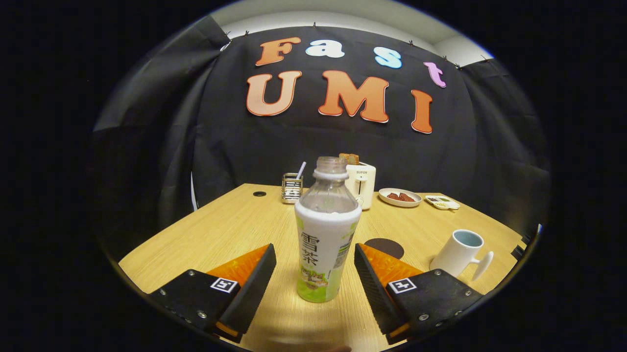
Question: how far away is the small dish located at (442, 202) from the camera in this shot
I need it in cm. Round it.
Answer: Roughly 54 centimeters

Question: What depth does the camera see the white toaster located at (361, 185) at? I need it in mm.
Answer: Roughly 434 millimeters

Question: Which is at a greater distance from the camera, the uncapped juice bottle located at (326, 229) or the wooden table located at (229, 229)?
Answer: The wooden table

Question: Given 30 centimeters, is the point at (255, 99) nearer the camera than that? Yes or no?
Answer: No

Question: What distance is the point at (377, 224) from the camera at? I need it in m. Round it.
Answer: Roughly 0.38 meters

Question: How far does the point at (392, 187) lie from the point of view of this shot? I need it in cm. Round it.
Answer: Roughly 75 centimeters

